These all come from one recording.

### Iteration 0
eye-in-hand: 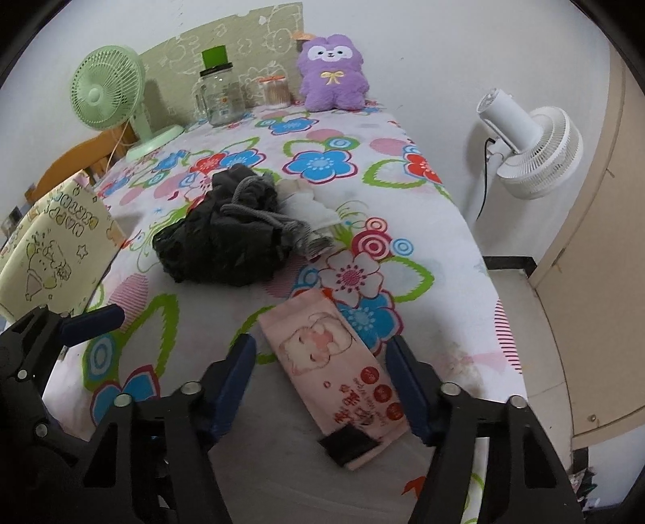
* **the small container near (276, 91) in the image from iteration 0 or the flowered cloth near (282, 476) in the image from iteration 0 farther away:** the small container

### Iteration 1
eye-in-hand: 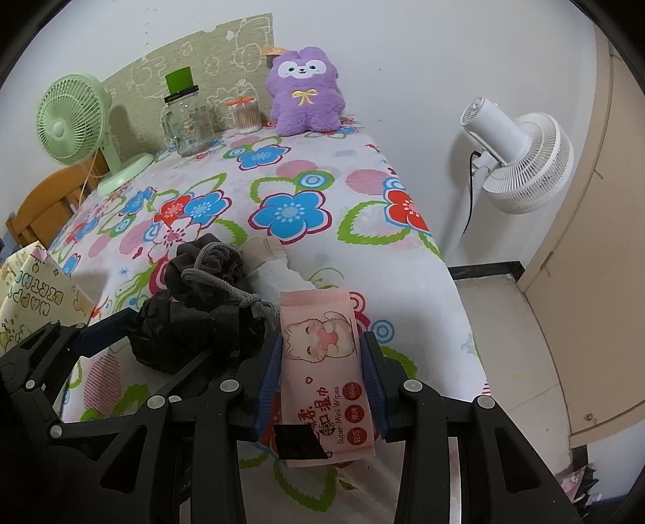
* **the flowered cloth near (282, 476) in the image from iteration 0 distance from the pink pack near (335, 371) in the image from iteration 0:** 2 inches
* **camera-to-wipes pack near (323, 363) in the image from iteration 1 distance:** 4 inches
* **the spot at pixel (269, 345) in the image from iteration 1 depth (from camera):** 4 inches
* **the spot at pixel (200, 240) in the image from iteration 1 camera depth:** 6 inches
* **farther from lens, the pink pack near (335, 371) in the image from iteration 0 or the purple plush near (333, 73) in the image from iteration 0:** the purple plush
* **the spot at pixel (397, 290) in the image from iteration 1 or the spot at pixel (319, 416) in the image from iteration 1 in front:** the spot at pixel (319, 416) in the image from iteration 1
